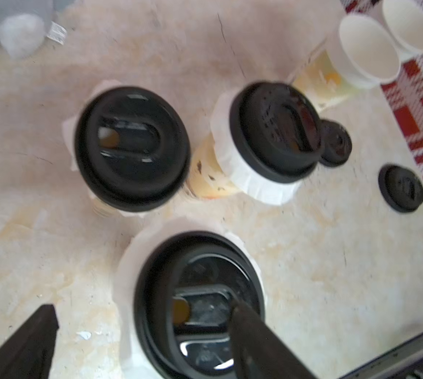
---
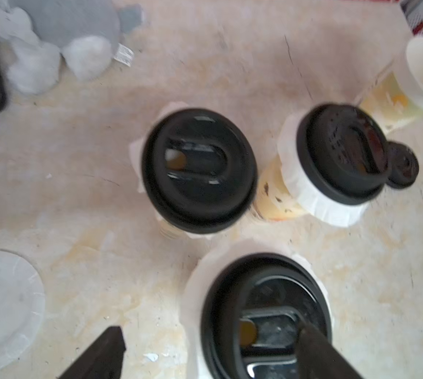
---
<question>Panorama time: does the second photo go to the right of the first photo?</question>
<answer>No</answer>
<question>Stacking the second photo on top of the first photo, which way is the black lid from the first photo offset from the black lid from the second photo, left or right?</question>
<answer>Left</answer>
